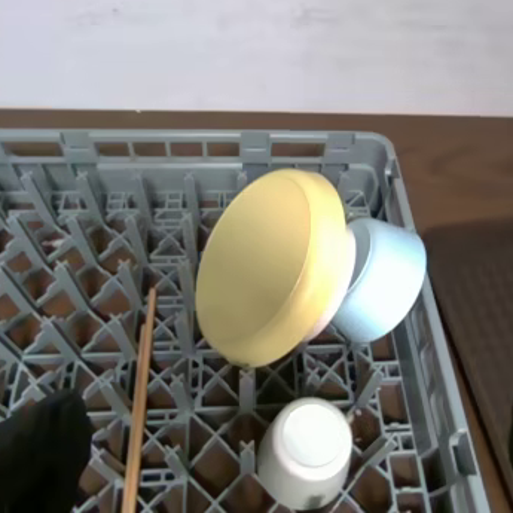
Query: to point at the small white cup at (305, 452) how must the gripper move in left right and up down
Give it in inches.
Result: right 0.3 inches and down 7.9 inches
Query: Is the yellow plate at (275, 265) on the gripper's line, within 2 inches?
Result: nope
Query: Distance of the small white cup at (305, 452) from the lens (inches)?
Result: about 13.0 inches
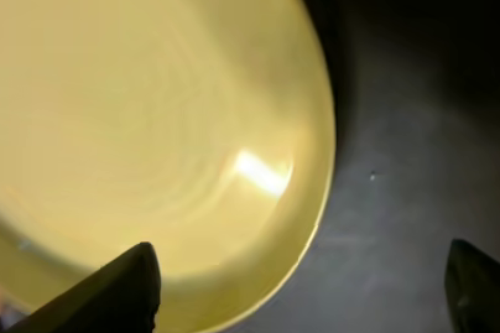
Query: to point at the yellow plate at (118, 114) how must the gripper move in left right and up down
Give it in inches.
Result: left 2.7 inches and up 0.5 inches
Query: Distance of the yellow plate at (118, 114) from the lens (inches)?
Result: about 6.1 inches
